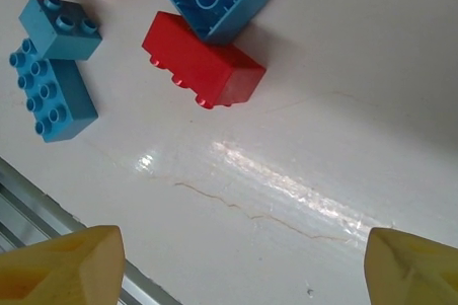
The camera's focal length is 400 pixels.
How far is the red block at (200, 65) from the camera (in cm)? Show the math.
Real size ≈ 5.5 cm
Edges: (147, 33), (250, 95)
Apparent size = √((250 − 147)² + (95 − 33)²) = 120 px
Depth = focal length × real size ÷ apparent size = 400 × 5.5 ÷ 120 = 18.3 cm
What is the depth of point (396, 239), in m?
0.083
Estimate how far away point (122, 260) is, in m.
0.094
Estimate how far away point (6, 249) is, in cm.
30.7
